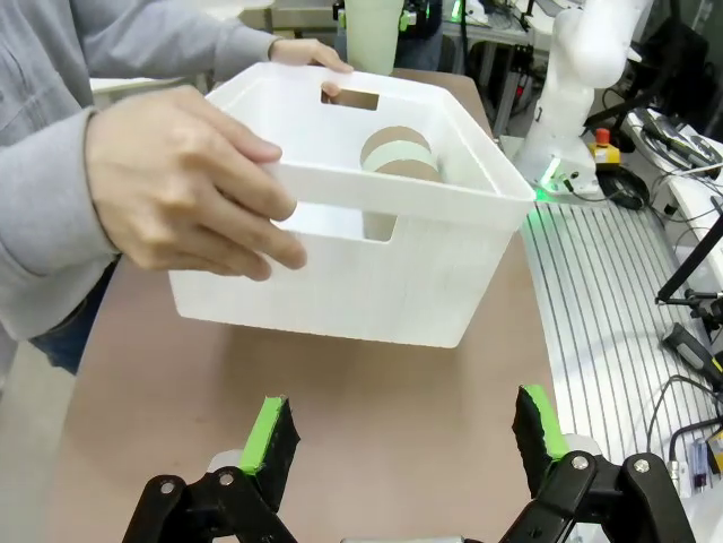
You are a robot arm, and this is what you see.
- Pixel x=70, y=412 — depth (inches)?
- Roughly 15.7 inches.
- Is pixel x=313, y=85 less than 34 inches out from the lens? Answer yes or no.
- Yes
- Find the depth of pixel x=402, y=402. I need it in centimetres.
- It's 43.8 centimetres away.
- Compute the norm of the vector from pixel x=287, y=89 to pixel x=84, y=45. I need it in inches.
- Roughly 12.2 inches in a straight line.
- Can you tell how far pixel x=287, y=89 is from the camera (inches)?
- I'd say 19.8 inches.
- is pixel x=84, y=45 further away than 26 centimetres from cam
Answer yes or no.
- Yes
